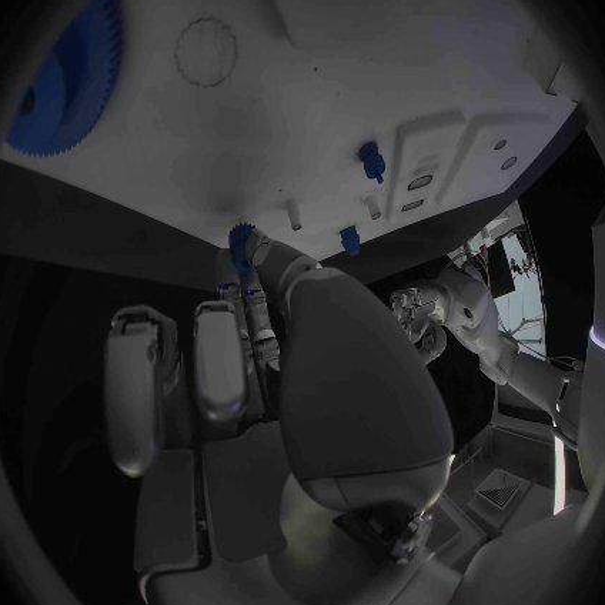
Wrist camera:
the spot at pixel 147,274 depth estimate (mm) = 156
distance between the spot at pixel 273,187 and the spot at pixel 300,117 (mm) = 49
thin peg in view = true
